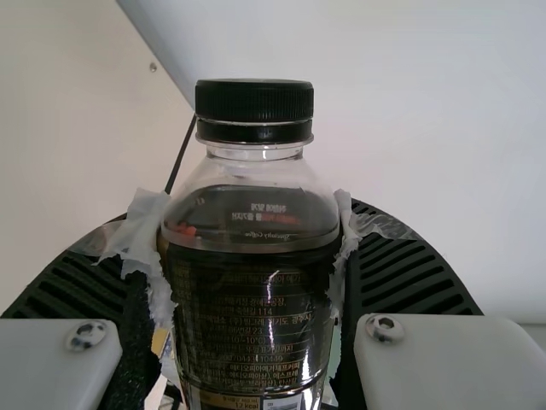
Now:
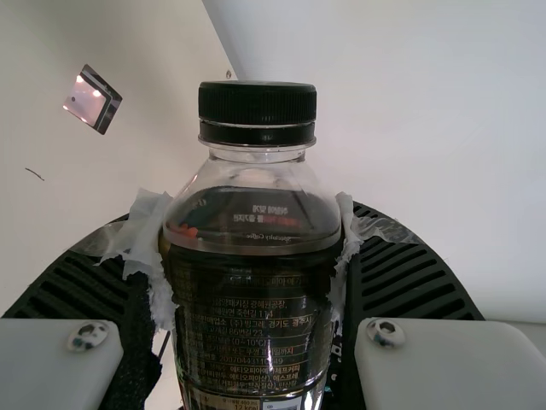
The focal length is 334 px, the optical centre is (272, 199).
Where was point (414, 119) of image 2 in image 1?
[358, 109]
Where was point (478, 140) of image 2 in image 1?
[429, 128]
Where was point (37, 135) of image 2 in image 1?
out of view
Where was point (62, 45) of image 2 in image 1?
out of view
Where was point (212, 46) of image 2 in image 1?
[126, 40]
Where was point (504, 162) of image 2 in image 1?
[460, 151]
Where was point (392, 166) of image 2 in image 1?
[347, 164]
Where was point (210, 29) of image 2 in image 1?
[120, 21]
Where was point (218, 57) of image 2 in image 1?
[138, 53]
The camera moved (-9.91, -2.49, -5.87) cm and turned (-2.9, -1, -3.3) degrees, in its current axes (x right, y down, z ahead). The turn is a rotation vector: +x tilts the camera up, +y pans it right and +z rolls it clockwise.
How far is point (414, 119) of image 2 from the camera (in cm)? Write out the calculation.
In image 1: (358, 109)
Lens distortion: small
Without the rotation = (358, 109) rotated by (2.9, 1, 3.3) degrees = (371, 96)
Parallax in x = 371 − 414 = -43 px
Pixels from centre = 371 − 272 = 99 px
Depth = (focal length × move right − pixels from centre × move ahead) ÷ parallax = (334 × (-9.91) − 99 × (-5.87)) ÷ (-43) = (-3309.94 − (-581.13)) ÷ (-43) = -2728.81 ÷ (-43) = 63.5 cm
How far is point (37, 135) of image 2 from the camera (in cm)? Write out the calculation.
In image 1: out of view, so can't triangulate
Estimated depth ≈ 31.6 cm
